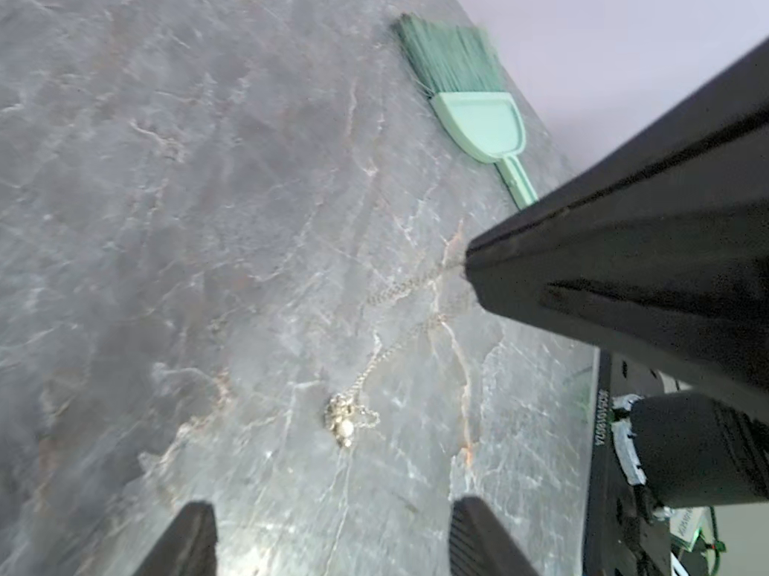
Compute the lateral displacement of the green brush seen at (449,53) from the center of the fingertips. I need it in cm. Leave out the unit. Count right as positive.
9.6
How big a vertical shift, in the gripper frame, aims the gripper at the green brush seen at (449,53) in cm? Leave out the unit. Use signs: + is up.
3.6
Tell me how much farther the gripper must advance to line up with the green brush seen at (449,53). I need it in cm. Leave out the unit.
34.2
